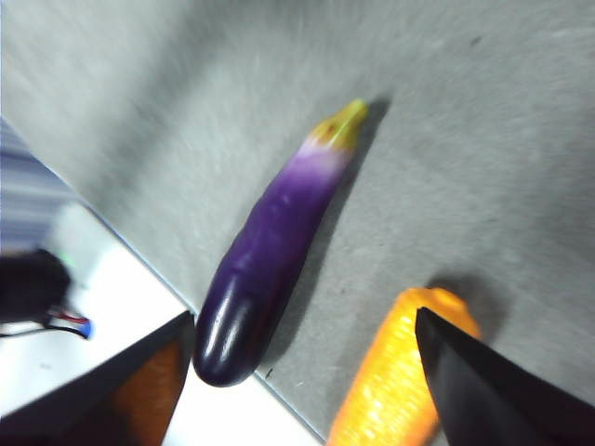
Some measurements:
1. Suppose a hand passes sideways just in front of the lens, blocking the eggplant @ (271, 252) later than the corn cob @ (390, 381). From which side, right or left, did it enter?
A) left
B) right
B)
2. If a tool sweeps the corn cob @ (390, 381) rightward in the camera image, does the corn cob @ (390, 381) get closer to the eggplant @ (271, 252)?
A) yes
B) no
B)
3. Suppose the photo is turned upside down. Does the corn cob @ (390, 381) end up nearer the top than the eggplant @ (271, 252)?
A) no
B) yes
B)
